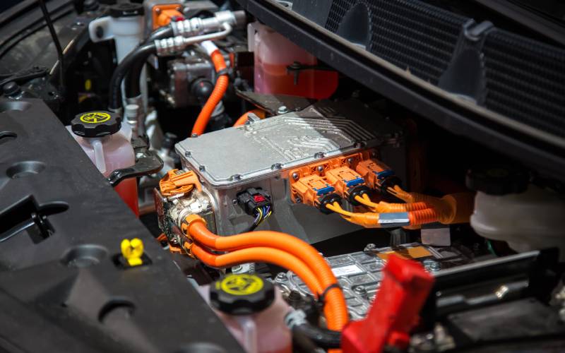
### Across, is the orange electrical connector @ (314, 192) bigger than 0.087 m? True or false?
false

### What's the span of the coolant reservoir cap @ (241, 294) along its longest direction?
0.06 m

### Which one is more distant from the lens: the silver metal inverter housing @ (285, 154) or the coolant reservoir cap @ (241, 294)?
the silver metal inverter housing

